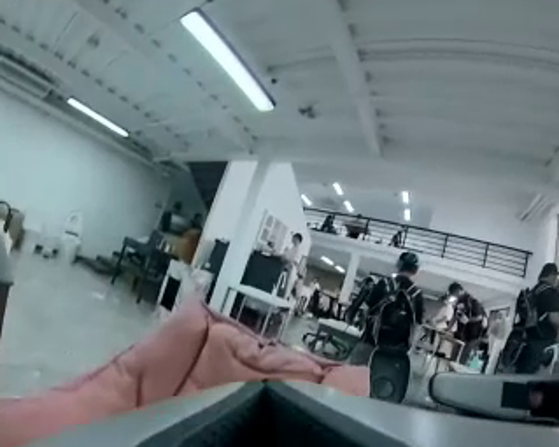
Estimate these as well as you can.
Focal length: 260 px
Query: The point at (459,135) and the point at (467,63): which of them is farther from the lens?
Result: It would be the point at (459,135).
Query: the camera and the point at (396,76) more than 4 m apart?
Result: No.
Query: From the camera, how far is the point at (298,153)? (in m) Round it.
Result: The depth is 3.5 m.
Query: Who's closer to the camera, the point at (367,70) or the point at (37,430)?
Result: It's the point at (37,430).
